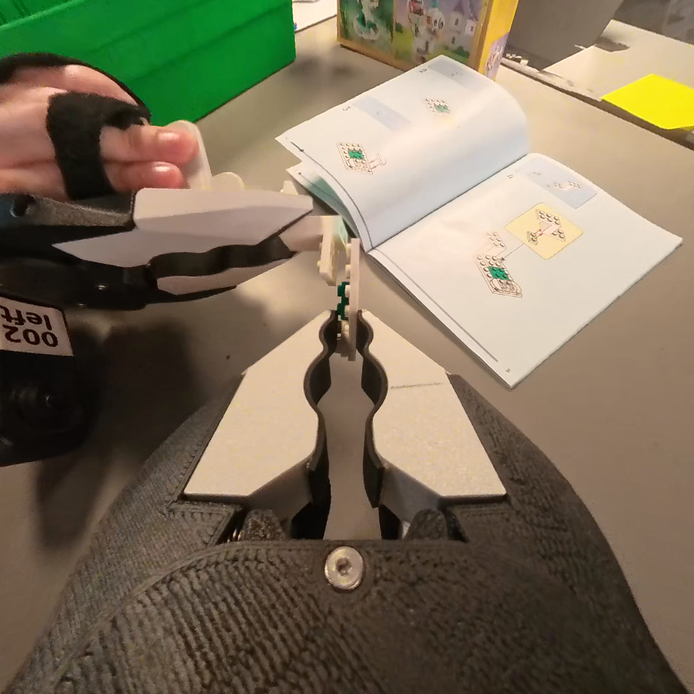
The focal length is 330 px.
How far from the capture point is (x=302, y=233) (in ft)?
0.441

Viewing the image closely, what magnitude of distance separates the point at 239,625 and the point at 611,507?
0.577ft

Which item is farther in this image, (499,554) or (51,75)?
(51,75)

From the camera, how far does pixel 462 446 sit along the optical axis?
7.4 cm

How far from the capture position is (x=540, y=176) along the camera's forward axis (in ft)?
0.827

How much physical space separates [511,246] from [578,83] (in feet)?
0.820

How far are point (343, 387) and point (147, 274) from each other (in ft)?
0.402

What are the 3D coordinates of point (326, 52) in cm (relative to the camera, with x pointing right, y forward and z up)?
(-2.4, 38.3, 35.1)

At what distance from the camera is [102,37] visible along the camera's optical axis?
233mm

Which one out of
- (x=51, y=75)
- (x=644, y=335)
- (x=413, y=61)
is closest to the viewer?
(x=51, y=75)

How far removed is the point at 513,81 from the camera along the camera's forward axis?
329 mm

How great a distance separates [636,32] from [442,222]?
15.74 inches

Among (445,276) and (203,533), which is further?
(445,276)

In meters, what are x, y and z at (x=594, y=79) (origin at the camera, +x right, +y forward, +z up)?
(0.251, 0.325, 0.271)

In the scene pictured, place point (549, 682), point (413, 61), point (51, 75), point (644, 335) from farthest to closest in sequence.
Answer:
point (413, 61), point (644, 335), point (51, 75), point (549, 682)

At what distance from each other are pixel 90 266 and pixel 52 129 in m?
0.054

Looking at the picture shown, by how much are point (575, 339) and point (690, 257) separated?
11.0 centimetres

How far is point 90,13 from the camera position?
0.724 ft

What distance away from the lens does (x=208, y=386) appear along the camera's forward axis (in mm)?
190

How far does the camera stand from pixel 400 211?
231mm

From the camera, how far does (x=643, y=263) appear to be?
21.2 centimetres

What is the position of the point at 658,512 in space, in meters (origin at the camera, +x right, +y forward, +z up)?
(0.141, 0.148, -0.075)

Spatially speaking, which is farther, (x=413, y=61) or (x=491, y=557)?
(x=413, y=61)
